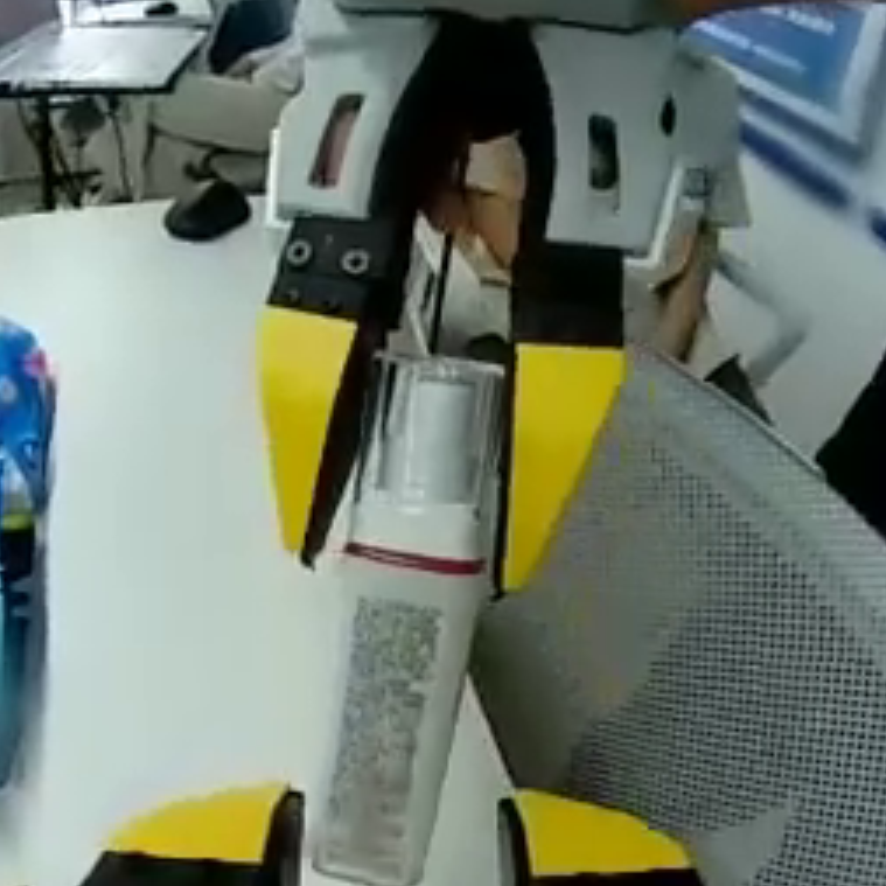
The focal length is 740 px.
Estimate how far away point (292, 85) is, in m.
1.532
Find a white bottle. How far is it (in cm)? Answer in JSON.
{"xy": [418, 555], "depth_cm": 14.2}
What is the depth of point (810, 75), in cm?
118.3
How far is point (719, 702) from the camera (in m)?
0.270
